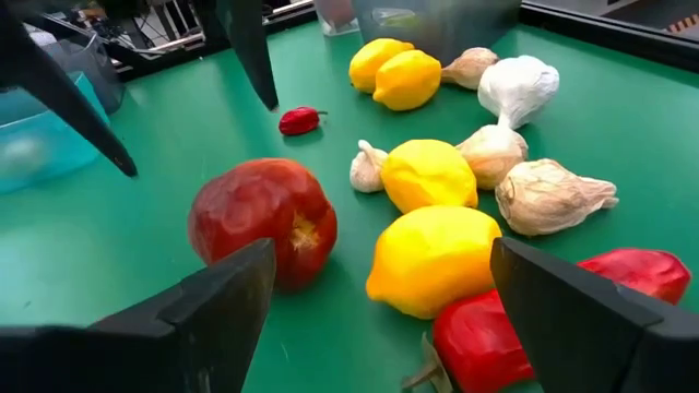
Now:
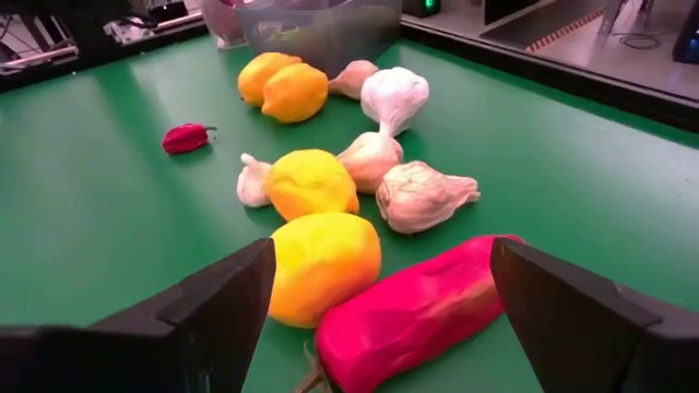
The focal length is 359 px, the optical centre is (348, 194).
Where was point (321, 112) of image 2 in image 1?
[432, 101]
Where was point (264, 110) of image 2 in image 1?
[376, 97]
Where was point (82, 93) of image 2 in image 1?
[207, 76]
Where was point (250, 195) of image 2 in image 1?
[363, 181]
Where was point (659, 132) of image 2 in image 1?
out of view
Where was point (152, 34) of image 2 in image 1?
[266, 21]
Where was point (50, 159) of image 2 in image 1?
[184, 135]
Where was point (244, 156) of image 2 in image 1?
[361, 142]
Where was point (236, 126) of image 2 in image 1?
[345, 111]
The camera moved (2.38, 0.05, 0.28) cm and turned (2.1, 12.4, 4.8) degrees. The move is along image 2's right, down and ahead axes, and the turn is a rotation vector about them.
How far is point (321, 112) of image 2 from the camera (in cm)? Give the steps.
Same point in image 1: (432, 101)
Lens distortion: small
With the camera's turn undone = (432, 101) rotated by (-2.1, -12.4, -4.8) degrees = (345, 114)
Disparity in x = 345 - 321 = 24 px
Pixels from centre = 345 - 348 = -3 px
Depth = (focal length * move right - pixels from centre * move ahead) / disparity = (359 * 2.38 - (-3) * 0.28) / 24 = (854.42 - (-0.84)) / 24 = 855.26 / 24 = 35.6 cm
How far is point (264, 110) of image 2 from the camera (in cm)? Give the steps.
Same point in image 1: (376, 97)
Lens distortion: small
With the camera's turn undone = (376, 97) rotated by (-2.1, -12.4, -4.8) degrees = (290, 111)
Disparity in x = 290 - 264 = 26 px
Pixels from centre = 290 - 348 = -58 px
Depth = (focal length * move right - pixels from centre * move ahead) / disparity = (359 * 2.38 - (-58) * 0.28) / 26 = (854.42 - (-16.24)) / 26 = 870.66 / 26 = 33.5 cm
